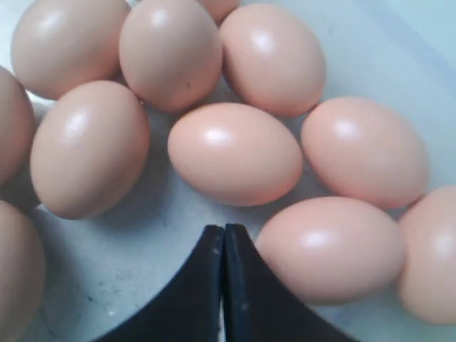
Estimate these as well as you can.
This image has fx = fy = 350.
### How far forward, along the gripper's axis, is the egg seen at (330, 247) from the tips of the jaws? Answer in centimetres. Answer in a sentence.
Depth-wise, along the approach, the egg seen at (330, 247) lies in front of the fingers by 0.6 cm.

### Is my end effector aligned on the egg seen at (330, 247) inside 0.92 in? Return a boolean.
False

